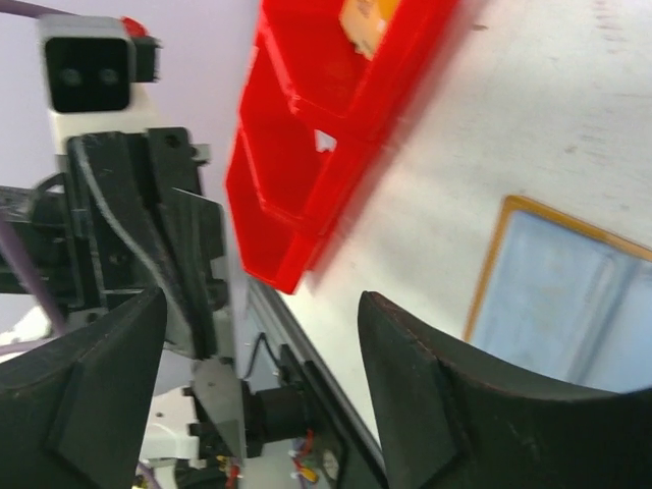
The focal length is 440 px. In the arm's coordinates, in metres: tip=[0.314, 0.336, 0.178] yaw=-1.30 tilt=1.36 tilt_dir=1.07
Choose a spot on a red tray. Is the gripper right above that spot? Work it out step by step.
Red tray: pixel (316, 89)
Spot straight below the gripper: (602, 272)
Offset right in the picture ≈ -0.194 m
Offset up in the picture ≈ 0.116 m
Picture right, in the arm's axes = (cos(yaw), sin(yaw)) = (cos(-1.30), sin(-1.30)) = (0.267, -0.964)
Picture up, in the arm's axes = (-sin(yaw), cos(yaw)) = (0.964, 0.267)
Move = offset right * picture right + offset up * picture up = -0.194 * (0.267, -0.964) + 0.116 * (0.964, 0.267) = (0.060, 0.218) m
Target = tip + move = (0.314, 0.336) + (0.060, 0.218) = (0.374, 0.554) m
Distance to move = sqrt(0.060^2 + 0.218^2) = 0.226 m
Lined up (within 0.02 m)? 0.226 >= 0.02, so no
